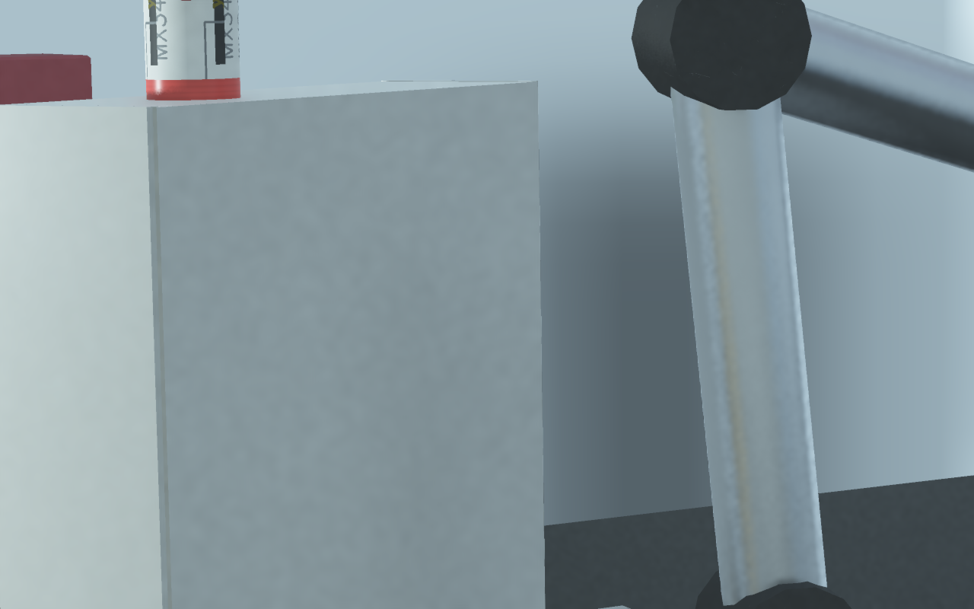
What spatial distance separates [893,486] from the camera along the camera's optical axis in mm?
7812

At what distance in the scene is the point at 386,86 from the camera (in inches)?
83.31

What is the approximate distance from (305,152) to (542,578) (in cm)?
50.6

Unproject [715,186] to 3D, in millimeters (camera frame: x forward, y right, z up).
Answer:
(1764, 156, 80)

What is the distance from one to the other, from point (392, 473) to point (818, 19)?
0.501 meters

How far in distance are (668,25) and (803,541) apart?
37.3cm

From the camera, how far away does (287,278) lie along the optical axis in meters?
1.891

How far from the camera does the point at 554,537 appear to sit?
7.150 m

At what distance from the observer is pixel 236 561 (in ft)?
6.088

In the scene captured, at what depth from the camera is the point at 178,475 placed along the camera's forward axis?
1.795 meters

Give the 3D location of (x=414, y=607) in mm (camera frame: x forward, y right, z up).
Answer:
(2055, -58, -242)

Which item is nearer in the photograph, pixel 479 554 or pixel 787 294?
pixel 787 294

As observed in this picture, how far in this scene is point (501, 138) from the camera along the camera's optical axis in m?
2.131

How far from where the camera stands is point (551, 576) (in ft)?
21.853

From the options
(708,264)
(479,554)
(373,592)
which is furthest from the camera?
(479,554)

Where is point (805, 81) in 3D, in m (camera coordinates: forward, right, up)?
(1.786, 0.221, 0.155)

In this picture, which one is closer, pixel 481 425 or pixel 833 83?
pixel 833 83

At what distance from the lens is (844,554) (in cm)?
686.7

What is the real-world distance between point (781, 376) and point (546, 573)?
495.8 centimetres

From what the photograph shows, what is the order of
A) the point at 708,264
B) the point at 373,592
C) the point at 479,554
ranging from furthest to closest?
the point at 479,554
the point at 373,592
the point at 708,264

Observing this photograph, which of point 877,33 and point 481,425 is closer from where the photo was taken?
point 877,33

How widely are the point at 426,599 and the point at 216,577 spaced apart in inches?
10.89

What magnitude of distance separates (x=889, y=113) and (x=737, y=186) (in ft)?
0.483
